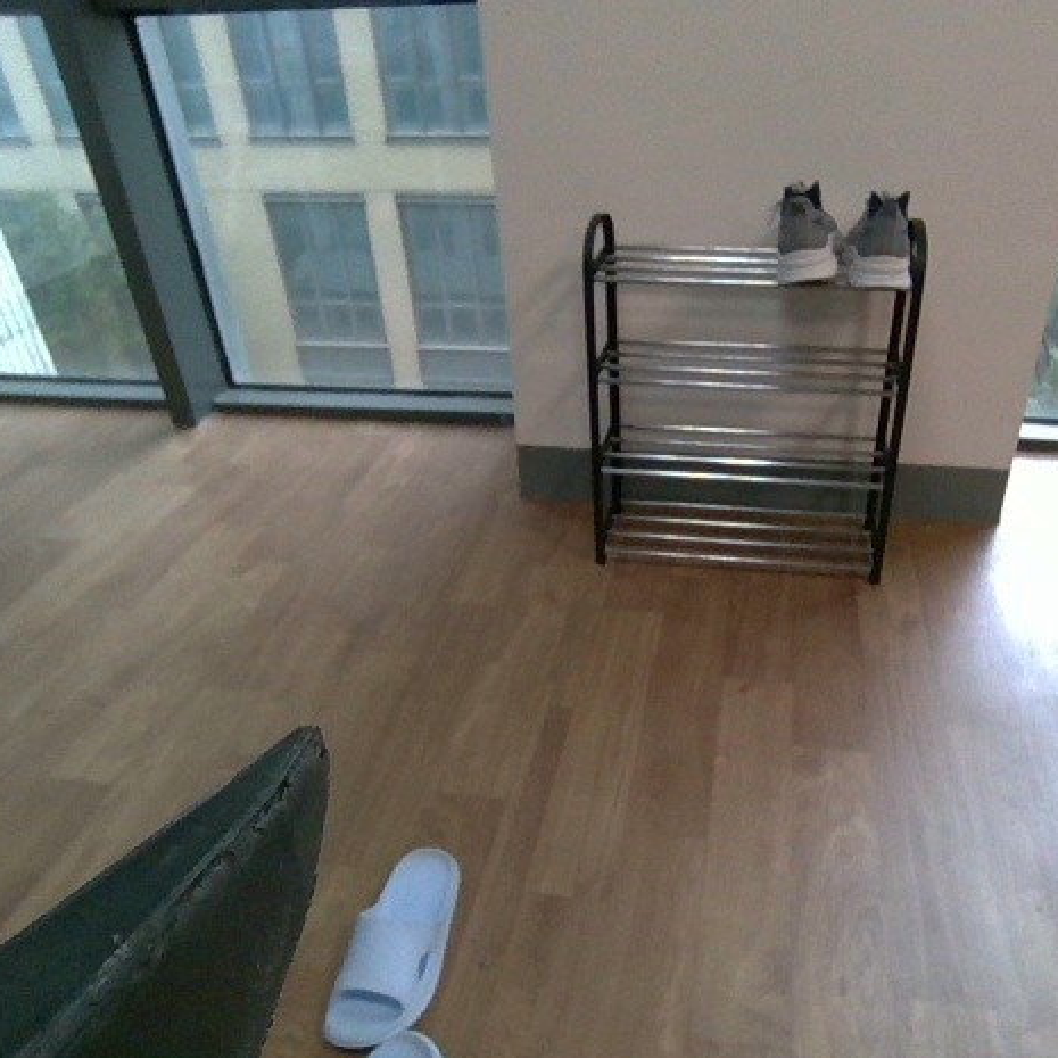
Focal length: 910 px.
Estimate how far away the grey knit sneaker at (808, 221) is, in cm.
129.2
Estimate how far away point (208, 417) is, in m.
2.050
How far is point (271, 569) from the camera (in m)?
1.517
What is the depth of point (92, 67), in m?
1.644
